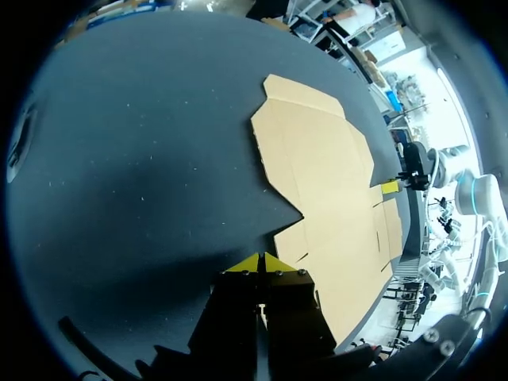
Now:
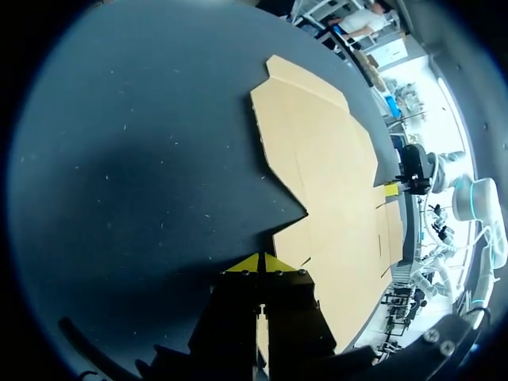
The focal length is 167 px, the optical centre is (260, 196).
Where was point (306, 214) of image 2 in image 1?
[302, 217]
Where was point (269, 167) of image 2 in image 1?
[269, 182]
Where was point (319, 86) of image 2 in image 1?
[314, 97]
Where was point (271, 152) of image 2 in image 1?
[271, 170]
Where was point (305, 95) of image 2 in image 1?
[300, 110]
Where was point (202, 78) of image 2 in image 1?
[208, 107]
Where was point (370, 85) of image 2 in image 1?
[369, 81]
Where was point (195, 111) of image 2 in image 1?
[206, 139]
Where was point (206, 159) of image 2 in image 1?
[219, 179]
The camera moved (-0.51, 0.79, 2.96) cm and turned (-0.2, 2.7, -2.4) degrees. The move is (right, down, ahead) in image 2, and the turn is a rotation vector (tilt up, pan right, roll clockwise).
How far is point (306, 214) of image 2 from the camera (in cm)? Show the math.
Match in image 1: (302, 217)
Lens distortion: small
With the camera's turn undone = (302, 217) rotated by (0.2, -2.7, 2.4) degrees = (293, 218)
Parallax in x = 293 - 306 = -13 px
Pixels from centre = 293 - 260 = 33 px
Depth = (focal length * move right - pixels from centre * move ahead) / parallax = (167 * (-0.51) - 33 * 2.96) / (-13) = (-85.17 - 97.68) / (-13) = -182.85 / (-13) = 14.1 cm
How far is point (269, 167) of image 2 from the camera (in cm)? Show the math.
Match in image 1: (269, 182)
Lens distortion: small
With the camera's turn undone = (269, 182) rotated by (0.2, -2.7, 2.4) degrees = (262, 182)
Parallax in y = 182 - 167 = 15 px
Pixels from centre = 182 - 196 = -14 px
Depth = (focal length * move down - pixels from centre * move ahead) / parallax = (167 * 0.79 - (-14) * 2.96) / 15 = (131.93 - (-41.44)) / 15 = 173.37 / 15 = 11.6 cm
